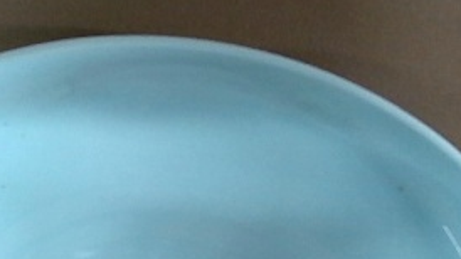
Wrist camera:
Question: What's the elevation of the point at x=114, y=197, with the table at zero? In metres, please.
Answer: 0.000 m

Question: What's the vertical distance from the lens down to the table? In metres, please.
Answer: 0.132 m

